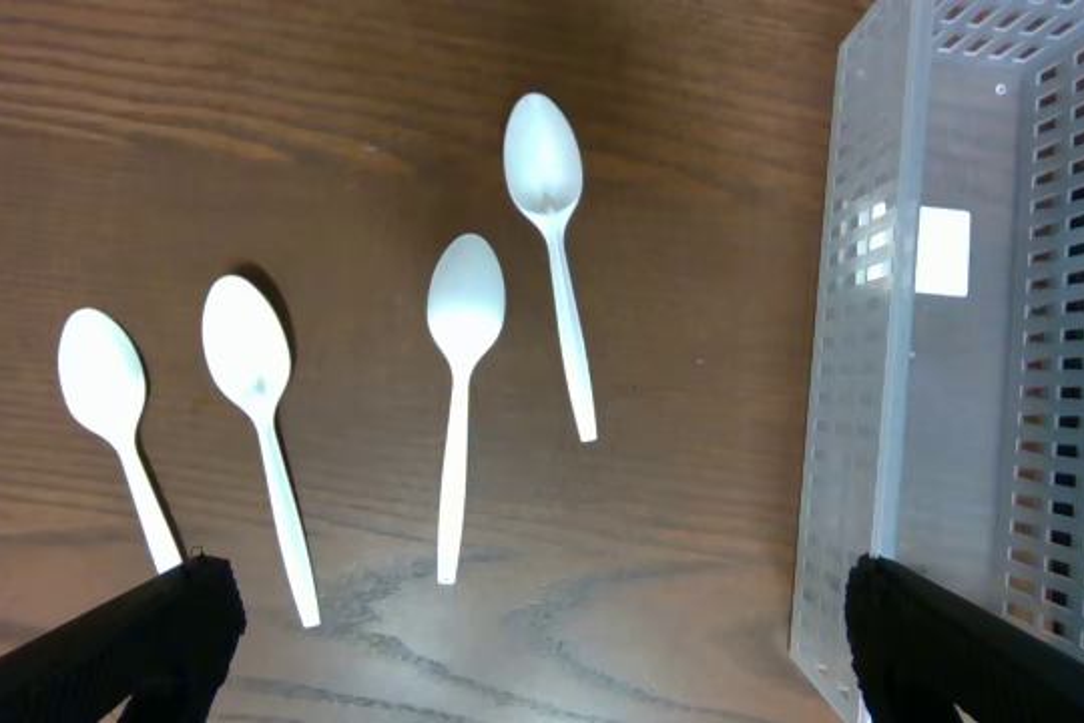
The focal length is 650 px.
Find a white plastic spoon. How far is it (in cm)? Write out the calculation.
Pixel: (245, 344)
Edges: (228, 276), (315, 624)
Apparent size = √((315 - 228)² + (624 - 276)²) = 359 px
True size ≈ 17.0 cm
Depth = focal length × true size / apparent size = 650 × 17.0 / 359 = 30.8 cm
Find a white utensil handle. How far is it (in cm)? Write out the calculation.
Pixel: (296, 555)
Edges: (268, 422), (309, 624)
Apparent size = √((309 - 268)² + (624 - 422)²) = 206 px
True size ≈ 9.9 cm
Depth = focal length × true size / apparent size = 650 × 9.9 / 206 = 31.2 cm
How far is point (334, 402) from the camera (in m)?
0.315
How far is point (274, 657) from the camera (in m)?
0.308
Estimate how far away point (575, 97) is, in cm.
32.8
